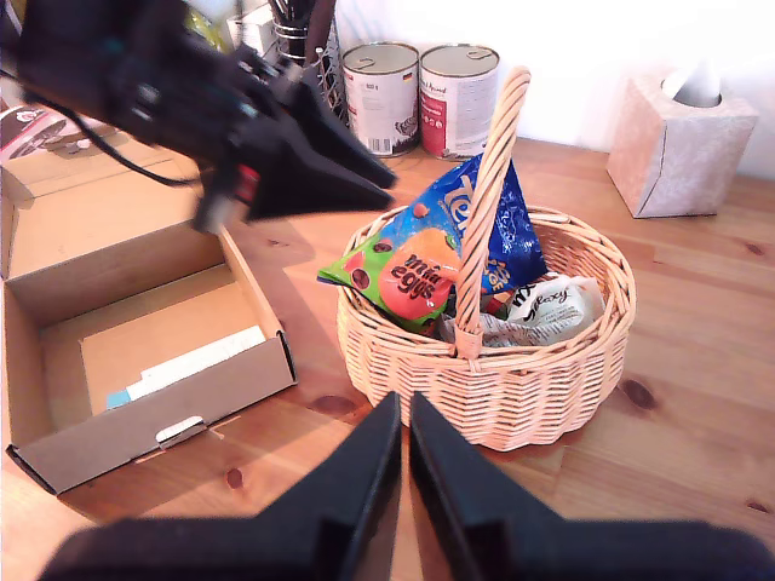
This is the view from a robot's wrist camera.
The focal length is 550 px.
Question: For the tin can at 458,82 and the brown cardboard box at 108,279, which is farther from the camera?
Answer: The tin can.

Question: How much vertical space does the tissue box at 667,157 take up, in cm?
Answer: Roughly 12.2 cm.

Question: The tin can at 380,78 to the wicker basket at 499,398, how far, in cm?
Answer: Roughly 47.9 cm.

